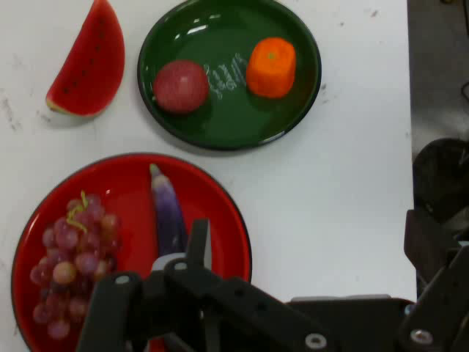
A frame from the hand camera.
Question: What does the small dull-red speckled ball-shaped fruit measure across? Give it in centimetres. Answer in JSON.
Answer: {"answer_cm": 6.4}

